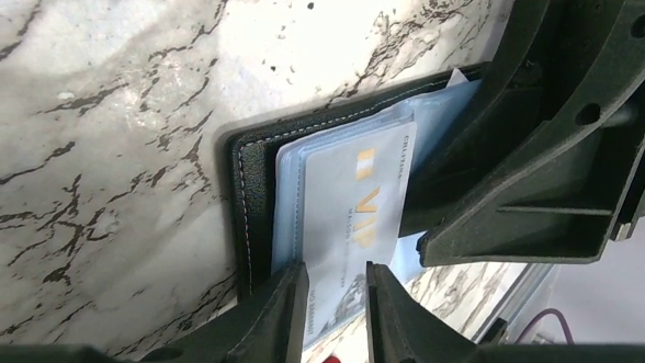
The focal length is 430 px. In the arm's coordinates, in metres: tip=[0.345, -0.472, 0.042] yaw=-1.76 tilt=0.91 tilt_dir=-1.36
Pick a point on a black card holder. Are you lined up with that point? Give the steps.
Black card holder: at (252, 146)
Going straight down, the gripper lands at: (301, 253)
Error right in the picture ≈ -0.018 m
Error up in the picture ≈ 0.050 m
Picture right, in the arm's axes = (cos(yaw), sin(yaw)) = (cos(-1.76), sin(-1.76)) = (-0.188, -0.982)
Picture up, in the arm's axes = (-sin(yaw), cos(yaw)) = (0.982, -0.188)
Move = error right * picture right + error up * picture up = -0.018 * (-0.188, -0.982) + 0.050 * (0.982, -0.188) = (0.052, 0.008) m
Goal = tip + move = (0.345, -0.472) + (0.052, 0.008) = (0.397, -0.464) m
Length of the move = sqrt(0.052^2 + 0.008^2) = 0.053 m
Lined up (within 0.02 m)? 0.053 >= 0.02, so no
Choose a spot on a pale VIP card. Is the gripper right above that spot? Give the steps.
Pale VIP card: at (357, 179)
Going straight down, the gripper lands at: (301, 253)
Error right in the picture ≈ 0.026 m
Error up in the picture ≈ 0.022 m
Picture right, in the arm's axes = (cos(yaw), sin(yaw)) = (cos(-1.76), sin(-1.76)) = (-0.188, -0.982)
Picture up, in the arm's axes = (-sin(yaw), cos(yaw)) = (0.982, -0.188)
Move = error right * picture right + error up * picture up = 0.026 * (-0.188, -0.982) + 0.022 * (0.982, -0.188) = (0.017, -0.030) m
Goal = tip + move = (0.345, -0.472) + (0.017, -0.030) = (0.362, -0.502) m
Length of the move = sqrt(0.017^2 + (-0.030)^2) = 0.034 m
Lined up (within 0.02 m)? 0.034 >= 0.02, so no
